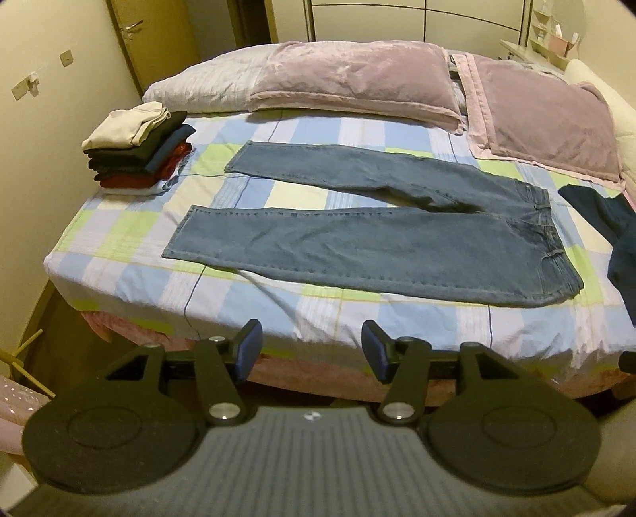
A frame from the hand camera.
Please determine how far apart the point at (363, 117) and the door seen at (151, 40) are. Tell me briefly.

Somewhere around 199.6 centimeters.

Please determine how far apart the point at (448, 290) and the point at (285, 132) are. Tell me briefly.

Somewhere around 68.8 centimeters.

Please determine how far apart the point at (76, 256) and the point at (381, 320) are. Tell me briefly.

Somewhere around 81.2 centimeters.

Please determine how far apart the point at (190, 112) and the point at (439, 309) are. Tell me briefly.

Somewhere around 112.0 centimeters.

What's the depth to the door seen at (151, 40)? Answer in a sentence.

Its depth is about 159.8 centimeters.

